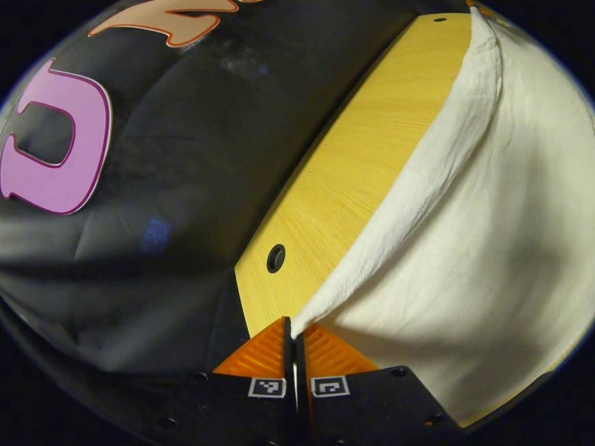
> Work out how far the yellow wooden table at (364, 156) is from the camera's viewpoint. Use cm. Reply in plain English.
The yellow wooden table at (364, 156) appears at a camera distance of 30.6 cm.
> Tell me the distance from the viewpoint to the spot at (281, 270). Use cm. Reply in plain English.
The camera sees the spot at (281, 270) at a depth of 36.5 cm.
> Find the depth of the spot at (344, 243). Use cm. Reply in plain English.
The spot at (344, 243) lies at roughly 27.6 cm from the camera.
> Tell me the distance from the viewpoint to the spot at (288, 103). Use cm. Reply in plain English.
Relative to the camera, the spot at (288, 103) sits at a depth of 36.5 cm.
